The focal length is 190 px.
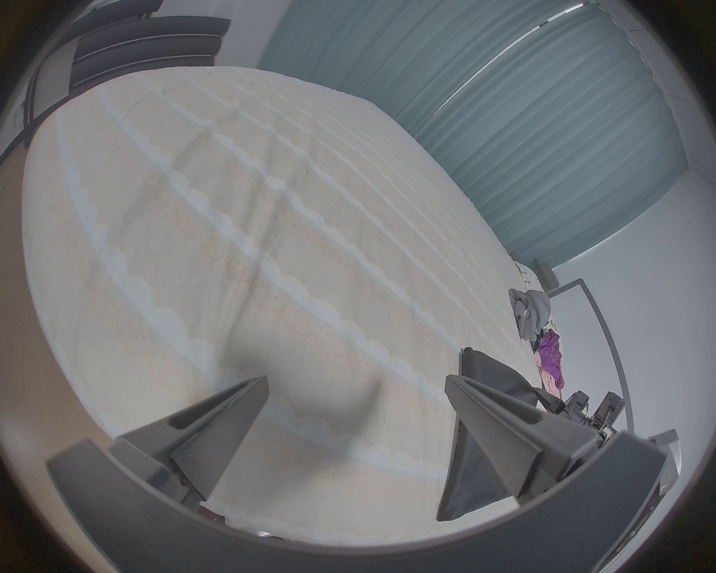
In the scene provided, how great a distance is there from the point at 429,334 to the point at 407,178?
14.70 inches

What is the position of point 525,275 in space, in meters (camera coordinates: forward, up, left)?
(1.103, 0.076, -1.192)

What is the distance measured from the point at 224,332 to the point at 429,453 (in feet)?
0.652

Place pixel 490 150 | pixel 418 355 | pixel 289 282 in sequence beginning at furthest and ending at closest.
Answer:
pixel 490 150 > pixel 418 355 > pixel 289 282

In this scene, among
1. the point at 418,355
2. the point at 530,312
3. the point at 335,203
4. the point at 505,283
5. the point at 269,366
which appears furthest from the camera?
the point at 505,283

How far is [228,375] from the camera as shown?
8.9 centimetres

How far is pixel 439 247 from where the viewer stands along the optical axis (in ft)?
1.105

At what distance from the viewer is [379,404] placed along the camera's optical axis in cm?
13.7

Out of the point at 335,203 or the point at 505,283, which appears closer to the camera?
the point at 335,203

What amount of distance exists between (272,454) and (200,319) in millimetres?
87

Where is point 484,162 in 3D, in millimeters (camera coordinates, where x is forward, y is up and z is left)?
(1117, 925, -947)

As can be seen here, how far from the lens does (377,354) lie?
0.517ft

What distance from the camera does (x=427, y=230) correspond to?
339mm

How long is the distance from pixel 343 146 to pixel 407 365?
0.355 m

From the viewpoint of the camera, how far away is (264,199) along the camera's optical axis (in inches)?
6.10

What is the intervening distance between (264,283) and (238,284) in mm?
18

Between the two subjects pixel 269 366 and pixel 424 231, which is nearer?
pixel 269 366

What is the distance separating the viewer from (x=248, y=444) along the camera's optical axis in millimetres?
77

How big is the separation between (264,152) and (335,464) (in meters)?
0.294

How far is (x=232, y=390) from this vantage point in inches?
2.70

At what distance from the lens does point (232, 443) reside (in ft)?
0.180

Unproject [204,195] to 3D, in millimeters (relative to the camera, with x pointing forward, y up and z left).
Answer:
(121, 73, 123)

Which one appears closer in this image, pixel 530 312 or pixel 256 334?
pixel 256 334
